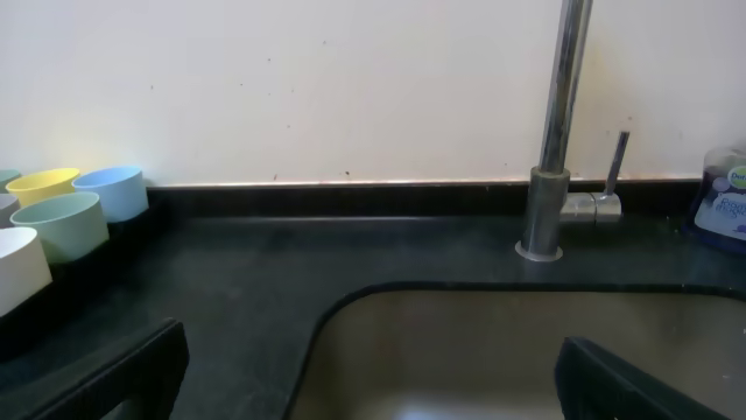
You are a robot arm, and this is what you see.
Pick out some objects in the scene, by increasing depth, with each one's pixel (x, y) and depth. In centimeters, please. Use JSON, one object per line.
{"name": "metal sink", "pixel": [412, 355], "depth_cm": 34.5}
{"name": "black tray", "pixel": [75, 284], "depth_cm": 38.0}
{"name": "green cup", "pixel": [69, 226], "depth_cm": 38.5}
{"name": "silver faucet", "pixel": [549, 203], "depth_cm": 38.9}
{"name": "soap bottle", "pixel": [717, 216], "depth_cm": 41.5}
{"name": "blue cup", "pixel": [121, 191], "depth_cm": 46.9}
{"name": "yellow cup", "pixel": [33, 188], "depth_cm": 49.1}

